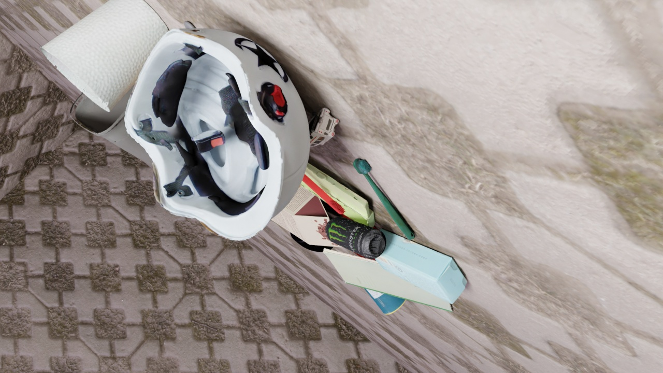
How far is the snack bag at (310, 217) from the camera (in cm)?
100.6
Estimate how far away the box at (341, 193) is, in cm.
86.1
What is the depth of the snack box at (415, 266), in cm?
83.4
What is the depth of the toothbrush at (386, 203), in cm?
73.2
